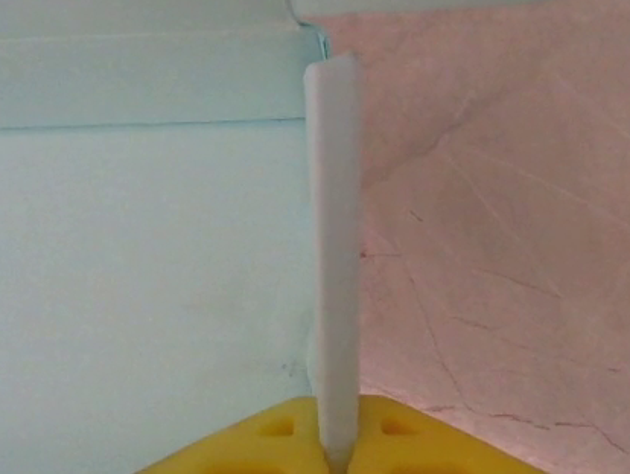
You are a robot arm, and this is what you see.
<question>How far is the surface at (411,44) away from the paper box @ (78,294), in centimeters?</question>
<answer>Straight line: 11.7cm.</answer>
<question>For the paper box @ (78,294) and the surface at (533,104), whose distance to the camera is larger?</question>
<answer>The surface at (533,104) lies farther out.</answer>
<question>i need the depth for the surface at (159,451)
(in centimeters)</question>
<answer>Roughly 12.1cm.</answer>
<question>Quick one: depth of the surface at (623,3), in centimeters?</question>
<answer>Its depth is about 14.4cm.</answer>
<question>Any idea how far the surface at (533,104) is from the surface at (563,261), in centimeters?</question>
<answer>Best guess: 4.4cm.</answer>
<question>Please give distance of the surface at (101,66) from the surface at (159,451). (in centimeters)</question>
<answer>About 7.5cm, straight-line.</answer>
